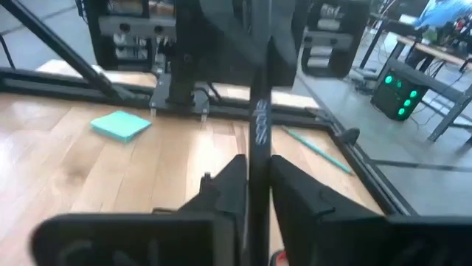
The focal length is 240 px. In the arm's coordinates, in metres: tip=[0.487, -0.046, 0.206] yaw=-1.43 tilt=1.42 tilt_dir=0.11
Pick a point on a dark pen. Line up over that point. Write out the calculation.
Dark pen: pixel (258, 111)
Spot straight below the gripper: (258, 173)
Offset right in the picture ≈ -0.006 m
Offset up in the picture ≈ 0.008 m
Picture right, in the arm's axes = (cos(yaw), sin(yaw)) = (cos(-1.43), sin(-1.43)) = (0.140, -0.990)
Picture up, in the arm's axes = (-sin(yaw), cos(yaw)) = (0.990, 0.140)
Move = offset right × picture right + offset up × picture up = -0.006 × (0.140, -0.990) + 0.008 × (0.990, 0.140) = (0.007, 0.007) m
New position = tip + move = (0.487, -0.046) + (0.007, 0.007) = (0.494, -0.039) m
Distance to move = √(0.007² + 0.007²) = 0.010 m
Lined up to begin with (within 0.02 m)? 0.010 < 0.02, so yes
